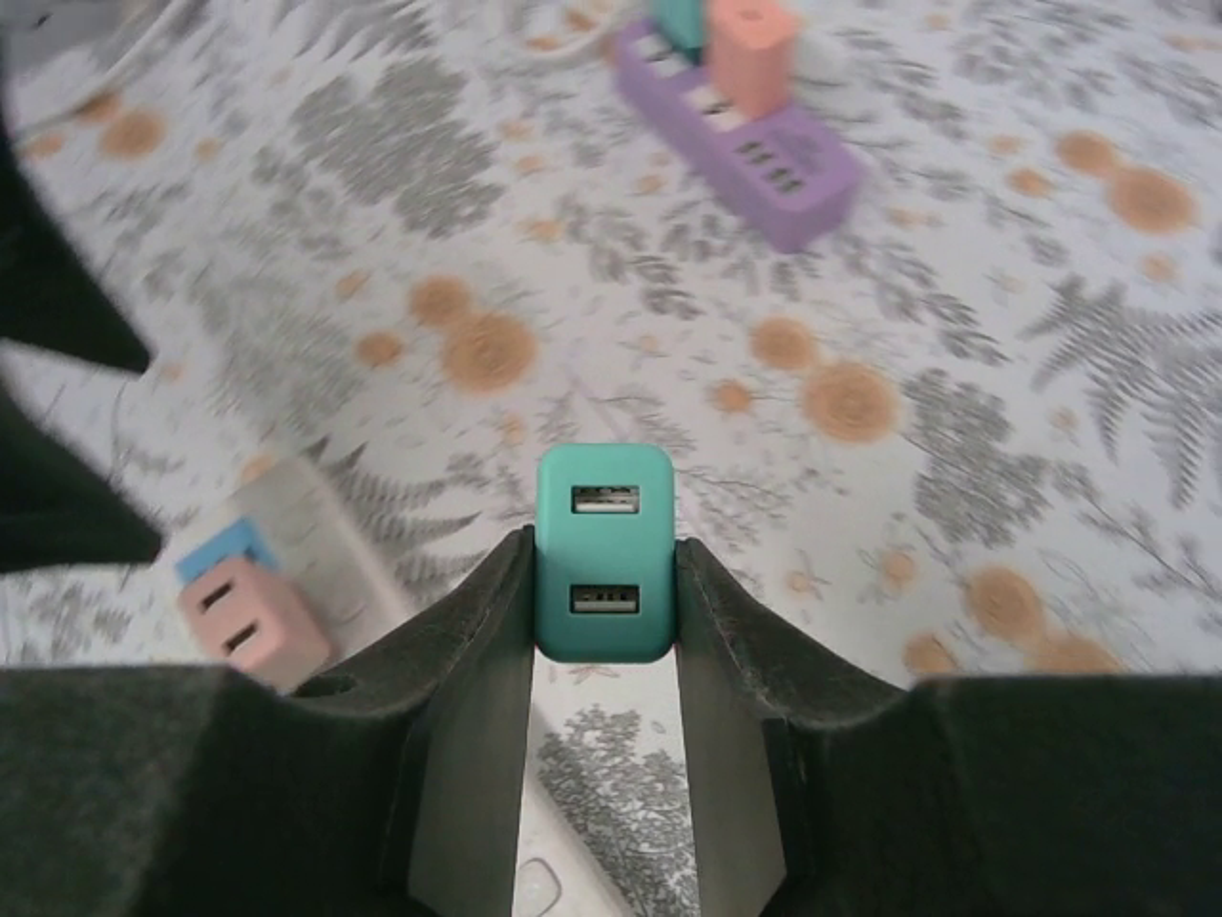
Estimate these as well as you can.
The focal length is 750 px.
If objects were handed over in order from the top of the image to the bottom, which of the teal plug @ column 604, row 505 or the purple power strip would be handed over last? Answer: the teal plug
Going sideways from the left border of the picture to the pink plug @ column 249, row 616, would the path cross the purple power strip's horizontal position? Answer: no
Cutting the photo along a vertical line between the pink plug @ column 249, row 616 and the purple power strip, which half, left or right, would the pink plug @ column 249, row 616 end up in? Answer: left
After mirroring the image top-to-bottom, which would appear higher, the teal plug @ column 604, row 505 or the purple power strip? Answer: the teal plug
